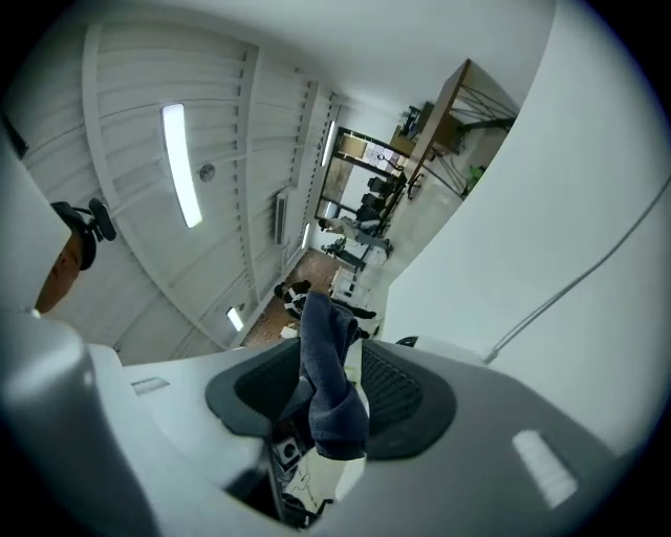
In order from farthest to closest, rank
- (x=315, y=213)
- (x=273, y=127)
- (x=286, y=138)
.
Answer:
(x=315, y=213)
(x=286, y=138)
(x=273, y=127)

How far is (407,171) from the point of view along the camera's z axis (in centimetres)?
124.7

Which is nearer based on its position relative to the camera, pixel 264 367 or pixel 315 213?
pixel 264 367

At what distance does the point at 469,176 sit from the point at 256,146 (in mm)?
3097

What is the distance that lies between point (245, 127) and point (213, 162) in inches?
24.88

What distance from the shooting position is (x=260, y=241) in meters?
3.803

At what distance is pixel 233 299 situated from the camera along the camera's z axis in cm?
356.0

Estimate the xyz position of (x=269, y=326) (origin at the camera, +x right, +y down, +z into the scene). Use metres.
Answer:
(-1.909, 1.896, 4.480)

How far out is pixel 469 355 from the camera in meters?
0.127

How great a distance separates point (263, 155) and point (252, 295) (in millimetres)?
3661

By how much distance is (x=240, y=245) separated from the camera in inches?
120.93

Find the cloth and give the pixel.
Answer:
(326,363)

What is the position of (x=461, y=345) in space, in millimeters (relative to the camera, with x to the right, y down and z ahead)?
(182, 114, 173)

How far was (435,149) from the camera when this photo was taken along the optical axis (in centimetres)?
202.2

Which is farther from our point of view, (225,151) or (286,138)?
(286,138)

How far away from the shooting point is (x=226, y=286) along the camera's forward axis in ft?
10.311

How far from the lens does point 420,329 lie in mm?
283

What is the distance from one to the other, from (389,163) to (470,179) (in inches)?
91.03
